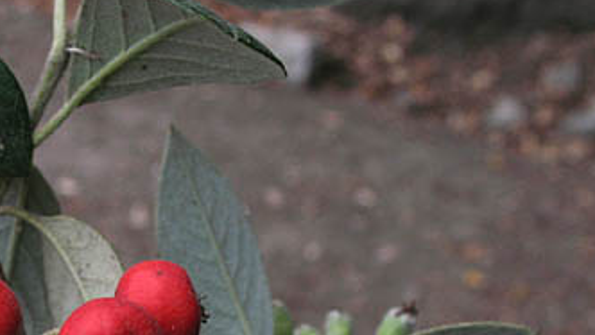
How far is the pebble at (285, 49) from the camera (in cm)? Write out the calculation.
Edge pixels: (250, 22), (304, 85)
Physical span ~ 4.8 cm
Span in pixels = sqrt((304 - 250)**2 + (85 - 22)**2) = 83 px
Focal length ~ 1920 px
Depth = focal length * physical span / span in pixels = 1920 * 4.8 / 83 = 111.0 cm
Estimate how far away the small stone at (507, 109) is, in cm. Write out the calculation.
Edge pixels: (486, 113), (527, 113)
Physical span ~ 2.3 cm
Span in pixels = 527 - 486 = 41 px
Depth = focal length * physical span / span in pixels = 1920 * 2.3 / 41 = 107.7 cm
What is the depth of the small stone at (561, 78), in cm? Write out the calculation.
Edge pixels: (540, 78), (583, 78)
Physical span ~ 2.4 cm
Span in pixels = 583 - 540 = 43 px
Depth = focal length * physical span / span in pixels = 1920 * 2.4 / 43 = 107.2 cm
